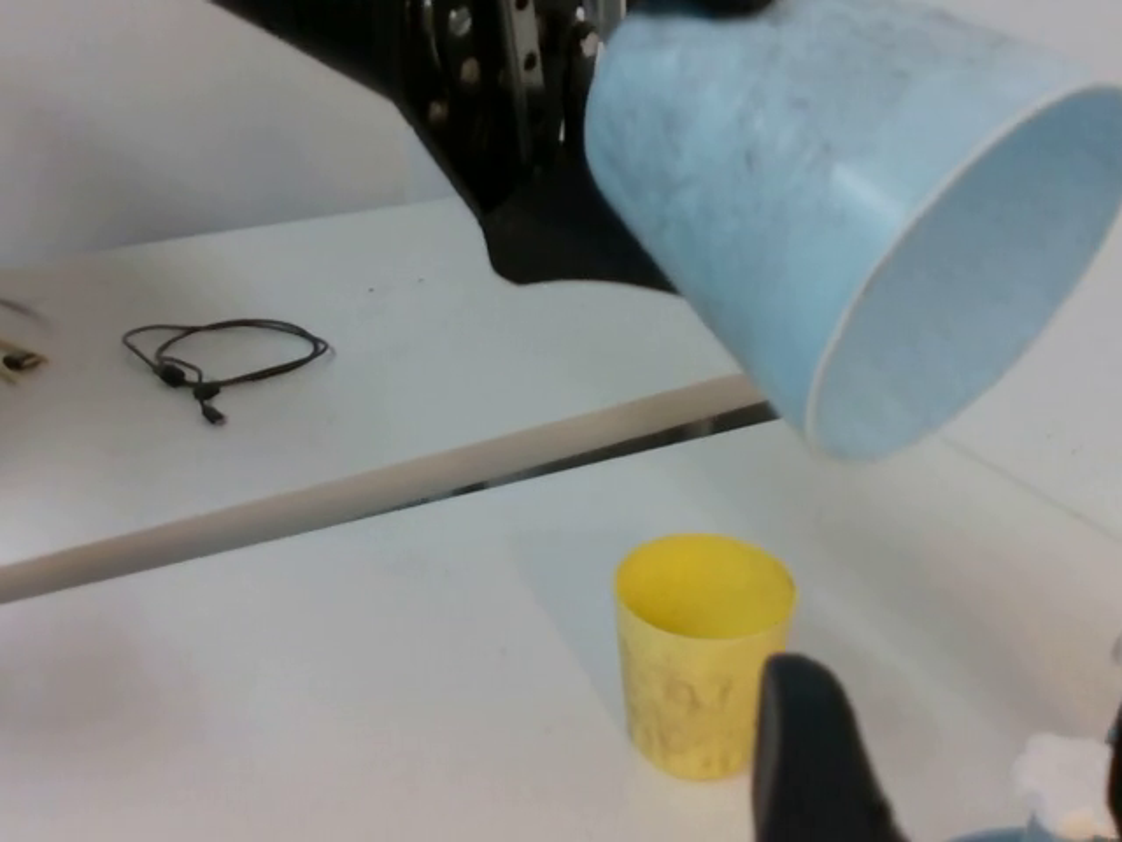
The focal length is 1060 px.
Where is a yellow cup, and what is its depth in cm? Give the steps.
Location: (703, 600)
Edges: (705, 535), (705, 777)
Size in pixels = 777 - 535 = 242 px
Real size ≈ 10.5 cm
Distance = focal length · real size / size in pixels = 1060 · 10.5 / 242 = 46.0 cm
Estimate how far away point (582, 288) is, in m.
1.056
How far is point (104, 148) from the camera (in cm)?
125.7
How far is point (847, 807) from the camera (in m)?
0.086
